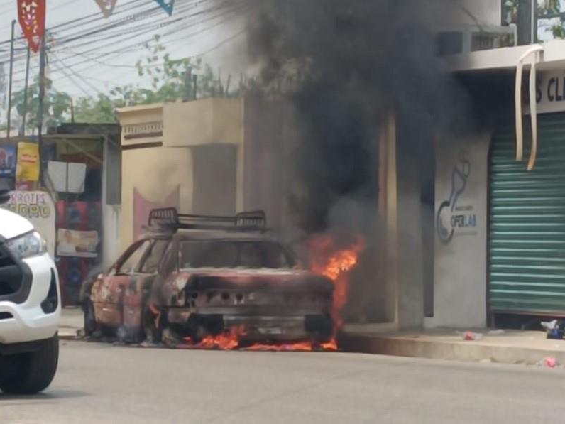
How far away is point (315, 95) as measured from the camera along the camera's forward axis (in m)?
21.5

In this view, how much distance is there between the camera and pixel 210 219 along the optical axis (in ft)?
63.3

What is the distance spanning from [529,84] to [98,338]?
22.6 feet

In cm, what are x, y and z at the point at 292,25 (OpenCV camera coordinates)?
(15, -284, 2158)

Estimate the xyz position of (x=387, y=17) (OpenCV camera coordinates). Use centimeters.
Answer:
(155, -287, 2085)

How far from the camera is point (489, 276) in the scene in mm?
20968

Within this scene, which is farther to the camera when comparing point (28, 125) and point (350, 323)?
point (28, 125)

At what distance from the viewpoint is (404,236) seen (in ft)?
71.0

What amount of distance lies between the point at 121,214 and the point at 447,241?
35.4ft

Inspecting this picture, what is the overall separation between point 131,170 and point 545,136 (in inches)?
459

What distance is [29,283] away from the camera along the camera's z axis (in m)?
10.2

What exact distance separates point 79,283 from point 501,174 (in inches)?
574

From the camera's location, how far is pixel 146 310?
17.2m

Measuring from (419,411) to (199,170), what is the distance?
54.5 feet

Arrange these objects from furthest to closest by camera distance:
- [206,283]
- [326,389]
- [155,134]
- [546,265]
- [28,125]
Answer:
[28,125] → [155,134] → [546,265] → [206,283] → [326,389]

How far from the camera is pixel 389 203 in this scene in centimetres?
2160

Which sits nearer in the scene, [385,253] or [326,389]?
[326,389]

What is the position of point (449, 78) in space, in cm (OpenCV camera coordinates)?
(244, -194, 2057)

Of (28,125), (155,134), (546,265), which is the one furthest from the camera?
(28,125)

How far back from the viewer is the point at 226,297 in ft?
54.0

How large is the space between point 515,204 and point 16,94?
145 feet

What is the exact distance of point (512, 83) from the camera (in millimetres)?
20391
